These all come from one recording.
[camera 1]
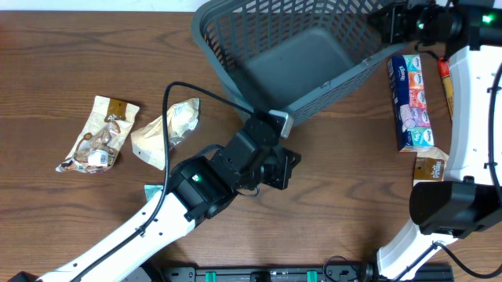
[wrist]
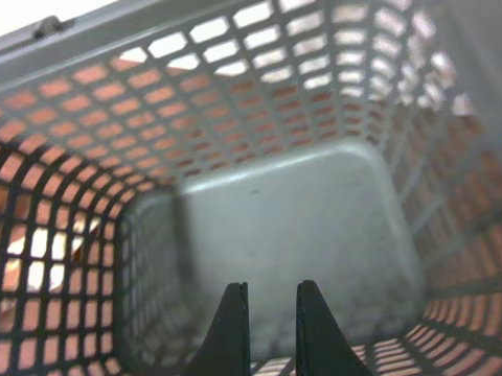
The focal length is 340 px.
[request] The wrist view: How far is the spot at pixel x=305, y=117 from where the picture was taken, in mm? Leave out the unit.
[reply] 374
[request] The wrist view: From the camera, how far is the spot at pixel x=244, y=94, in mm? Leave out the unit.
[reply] 336
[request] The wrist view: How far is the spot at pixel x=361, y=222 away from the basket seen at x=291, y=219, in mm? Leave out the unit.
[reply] 83
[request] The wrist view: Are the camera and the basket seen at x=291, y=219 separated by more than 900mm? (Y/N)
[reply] N
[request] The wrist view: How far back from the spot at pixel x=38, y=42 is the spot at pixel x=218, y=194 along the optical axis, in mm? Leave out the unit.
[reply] 191
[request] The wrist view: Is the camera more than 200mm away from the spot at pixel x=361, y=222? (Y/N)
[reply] Y
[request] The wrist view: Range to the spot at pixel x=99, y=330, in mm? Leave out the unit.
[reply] 95
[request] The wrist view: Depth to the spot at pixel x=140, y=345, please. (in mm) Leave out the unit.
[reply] 416
